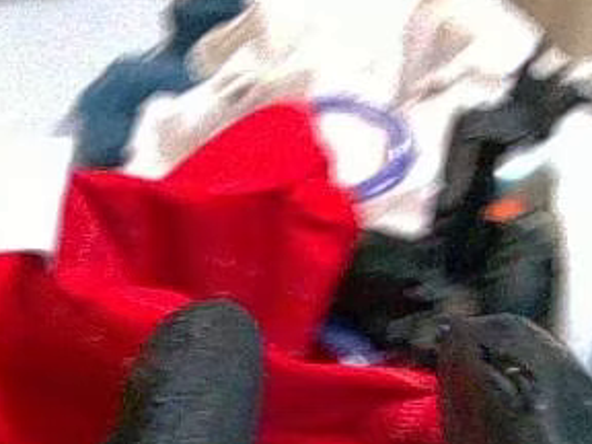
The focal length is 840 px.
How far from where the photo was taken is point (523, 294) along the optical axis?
0.223 metres

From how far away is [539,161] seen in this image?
25.5cm

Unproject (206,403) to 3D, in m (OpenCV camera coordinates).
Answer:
(-0.008, 0.016, 0.071)

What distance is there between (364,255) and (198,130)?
299 millimetres

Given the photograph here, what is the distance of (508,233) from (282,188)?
2.53 inches

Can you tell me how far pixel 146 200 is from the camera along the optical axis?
0.238m

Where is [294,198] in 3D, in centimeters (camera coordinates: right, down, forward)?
(-0.1, -0.6, 23.1)

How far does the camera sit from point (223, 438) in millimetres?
69

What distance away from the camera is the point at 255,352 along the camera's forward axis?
8.8cm

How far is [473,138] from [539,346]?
16.8cm

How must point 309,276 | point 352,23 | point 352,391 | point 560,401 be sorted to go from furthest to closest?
point 352,23 > point 309,276 > point 352,391 > point 560,401

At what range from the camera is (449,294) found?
237 millimetres

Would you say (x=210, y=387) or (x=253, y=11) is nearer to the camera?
(x=210, y=387)

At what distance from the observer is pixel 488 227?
0.774 feet

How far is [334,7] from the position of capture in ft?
1.590

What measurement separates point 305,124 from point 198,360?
0.607ft

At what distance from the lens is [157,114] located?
1.760 ft

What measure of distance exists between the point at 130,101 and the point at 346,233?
0.386 m

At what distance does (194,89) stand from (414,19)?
0.165 metres

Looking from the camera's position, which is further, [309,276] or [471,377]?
[309,276]

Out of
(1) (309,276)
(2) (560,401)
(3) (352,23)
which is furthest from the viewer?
(3) (352,23)

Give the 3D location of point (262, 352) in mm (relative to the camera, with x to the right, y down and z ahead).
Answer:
(-4, 15, 90)

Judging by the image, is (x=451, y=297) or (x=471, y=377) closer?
(x=471, y=377)
